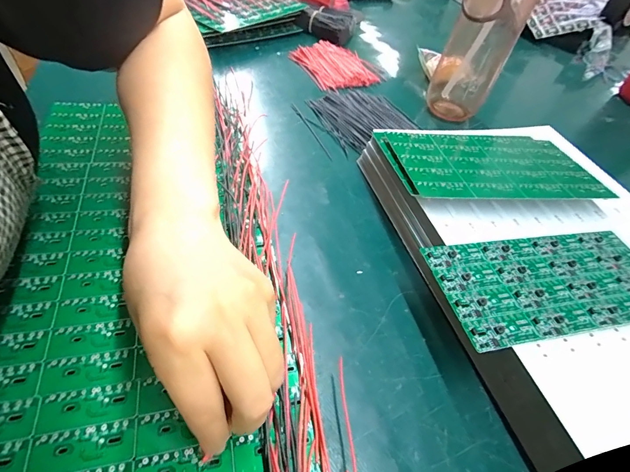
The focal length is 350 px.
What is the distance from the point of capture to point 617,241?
30.6 centimetres

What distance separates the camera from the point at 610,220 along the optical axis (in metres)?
0.328

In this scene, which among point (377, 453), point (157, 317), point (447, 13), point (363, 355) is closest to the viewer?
point (157, 317)

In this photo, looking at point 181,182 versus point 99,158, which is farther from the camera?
point 99,158

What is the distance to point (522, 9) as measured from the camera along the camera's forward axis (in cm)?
37.6

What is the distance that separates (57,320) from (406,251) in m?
0.261

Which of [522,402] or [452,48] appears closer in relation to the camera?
[522,402]

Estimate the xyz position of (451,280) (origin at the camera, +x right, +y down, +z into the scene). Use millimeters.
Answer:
(94, 30, 245)

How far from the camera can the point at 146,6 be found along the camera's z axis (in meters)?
0.238

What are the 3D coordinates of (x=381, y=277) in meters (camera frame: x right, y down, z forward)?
(0.054, 0.033, 0.287)

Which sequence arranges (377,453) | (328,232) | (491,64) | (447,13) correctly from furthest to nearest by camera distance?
1. (447,13)
2. (491,64)
3. (328,232)
4. (377,453)

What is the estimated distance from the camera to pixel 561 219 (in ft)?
1.050

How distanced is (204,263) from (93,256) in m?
0.128

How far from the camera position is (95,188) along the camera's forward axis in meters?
0.291

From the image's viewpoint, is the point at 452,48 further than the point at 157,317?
Yes

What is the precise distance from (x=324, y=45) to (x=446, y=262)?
445 mm

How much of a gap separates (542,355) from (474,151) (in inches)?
7.85

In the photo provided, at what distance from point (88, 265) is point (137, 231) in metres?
0.086

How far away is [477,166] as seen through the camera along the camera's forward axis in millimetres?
328

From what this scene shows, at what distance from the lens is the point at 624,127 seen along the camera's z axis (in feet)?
1.779

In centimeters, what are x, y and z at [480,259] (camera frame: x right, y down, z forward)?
(12.2, 1.7, 26.4)

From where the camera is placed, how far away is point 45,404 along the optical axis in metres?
0.185

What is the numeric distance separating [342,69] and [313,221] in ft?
1.011
